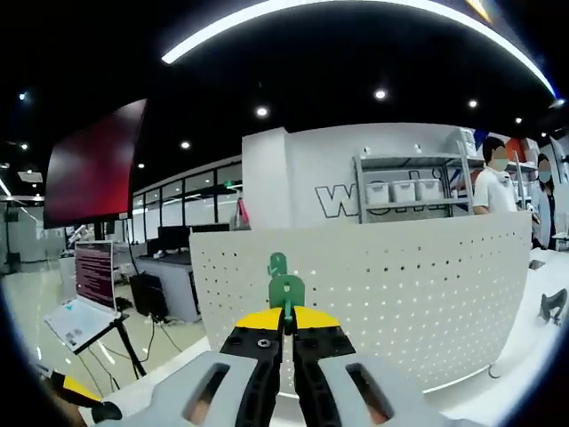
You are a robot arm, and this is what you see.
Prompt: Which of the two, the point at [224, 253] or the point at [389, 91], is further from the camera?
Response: the point at [389, 91]

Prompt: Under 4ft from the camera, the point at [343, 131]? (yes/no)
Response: no

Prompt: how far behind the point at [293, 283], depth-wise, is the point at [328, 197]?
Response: 8.3ft

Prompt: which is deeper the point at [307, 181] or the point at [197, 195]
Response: the point at [197, 195]

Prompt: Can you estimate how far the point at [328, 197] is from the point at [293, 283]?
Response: 8.6ft

